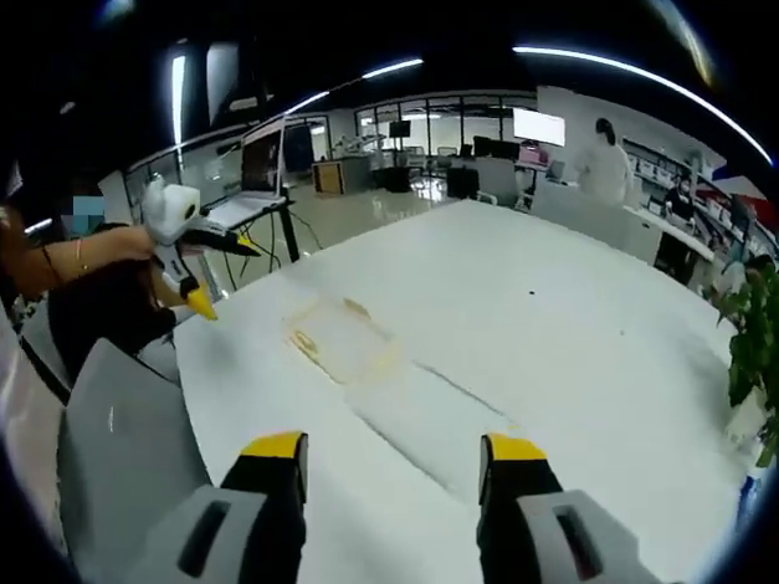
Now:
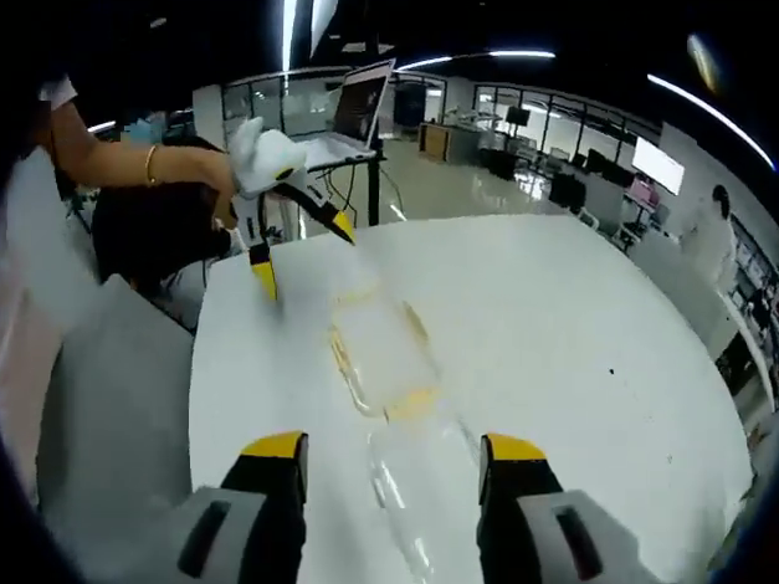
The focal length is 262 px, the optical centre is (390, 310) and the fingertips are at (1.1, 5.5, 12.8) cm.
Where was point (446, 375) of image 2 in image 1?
[396, 336]
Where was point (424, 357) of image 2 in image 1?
[372, 329]
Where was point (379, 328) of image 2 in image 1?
[330, 323]
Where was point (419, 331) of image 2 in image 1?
[360, 312]
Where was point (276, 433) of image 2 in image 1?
[274, 433]
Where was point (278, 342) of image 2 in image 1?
[249, 363]
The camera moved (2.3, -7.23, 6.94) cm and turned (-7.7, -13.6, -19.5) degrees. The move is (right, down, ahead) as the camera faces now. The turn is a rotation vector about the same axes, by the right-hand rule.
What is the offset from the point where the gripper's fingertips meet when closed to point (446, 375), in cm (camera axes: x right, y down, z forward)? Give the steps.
Match in image 1: (396, 336)
Lens distortion: small
With the camera's turn undone = (396, 336) rotated by (7.7, 13.6, 19.5) degrees = (455, 313)
Shift in y = 313 − 375 = -62 px
Pixels from centre = 313 − 310 = 3 px
Depth = (focal length × move down − pixels from centre × move ahead) ÷ shift = (262 × (-7.23) − 3 × 6.94) ÷ (-62) = (-1894.26 − 20.82) ÷ (-62) = -1915.08 ÷ (-62) = 30.9 cm
Right of the camera ≈ 6.8 cm
Down from the camera ≈ 8.1 cm
From the fingertips = (right, down, depth) − fingertips = (6.8, 8.1, 30.9) − (1.1, 5.5, 12.8) = (5.7, 2.6, 18.1) cm
Between the fingers? no
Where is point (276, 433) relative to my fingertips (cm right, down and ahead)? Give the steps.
Match in image 1: (274, 433)
Lens distortion: too large to triangulate
Depth by eye ≈ 23.7 cm
Right of the camera ≈ -12.1 cm
Down from the camera ≈ 13.1 cm
From the fingertips = (right, down, depth) − fingertips = (-12.1, 13.1, 23.7) − (1.1, 5.5, 12.8) = (-13.2, 7.6, 10.9) cm
Between the fingers? no
